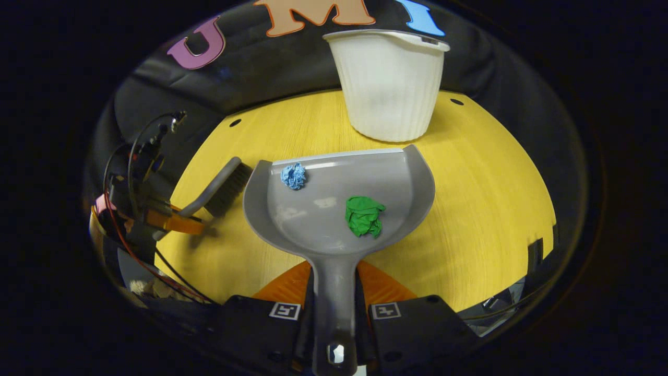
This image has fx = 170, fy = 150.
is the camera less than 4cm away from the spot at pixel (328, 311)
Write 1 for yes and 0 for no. 0
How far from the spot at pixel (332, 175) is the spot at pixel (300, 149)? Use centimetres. Close to 16cm.
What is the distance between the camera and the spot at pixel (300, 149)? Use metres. It's roughly 0.33m from the lens.
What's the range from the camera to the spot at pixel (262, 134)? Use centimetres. Somewhere near 40cm.
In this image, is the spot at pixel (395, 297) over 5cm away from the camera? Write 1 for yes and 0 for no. 1
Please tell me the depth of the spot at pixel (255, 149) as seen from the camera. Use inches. The spot at pixel (255, 149) sits about 14in away.
